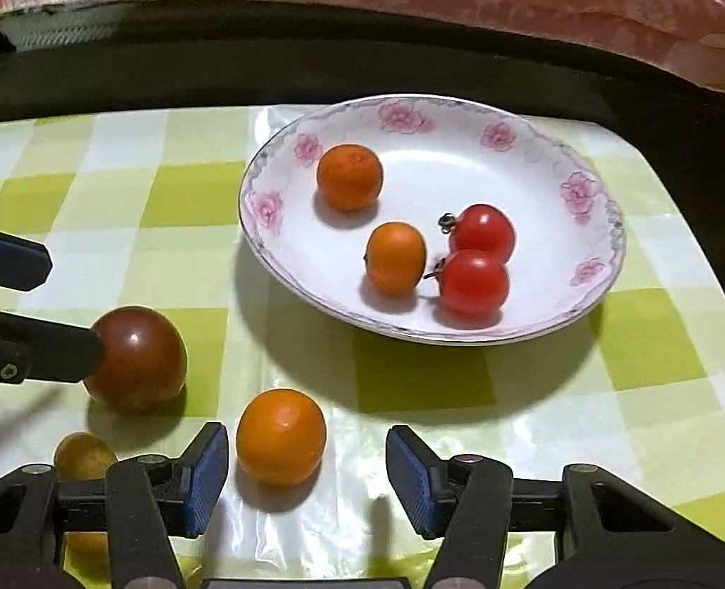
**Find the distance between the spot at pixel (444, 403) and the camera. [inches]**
Estimated at 8.0 in.

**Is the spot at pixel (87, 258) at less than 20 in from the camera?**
yes

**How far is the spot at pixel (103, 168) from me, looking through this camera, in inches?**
That's 11.6 in.

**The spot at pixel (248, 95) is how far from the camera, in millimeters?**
Around 343 mm.

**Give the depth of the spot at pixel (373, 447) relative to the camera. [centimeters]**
It's 19.0 cm away.

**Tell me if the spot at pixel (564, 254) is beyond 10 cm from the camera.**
yes

